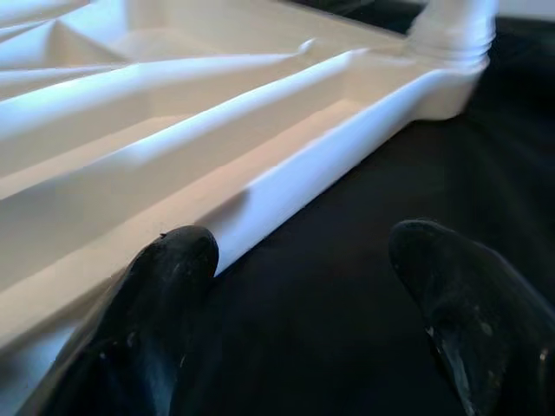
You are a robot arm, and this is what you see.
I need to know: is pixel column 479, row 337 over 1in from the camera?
Yes
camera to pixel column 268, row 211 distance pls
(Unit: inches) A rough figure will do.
About 6in
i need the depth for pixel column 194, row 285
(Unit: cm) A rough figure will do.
About 8cm
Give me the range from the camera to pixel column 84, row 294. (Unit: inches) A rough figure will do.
About 4in
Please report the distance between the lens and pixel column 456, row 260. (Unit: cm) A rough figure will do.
About 8cm
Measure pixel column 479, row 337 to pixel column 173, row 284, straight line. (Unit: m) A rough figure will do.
About 0.06m
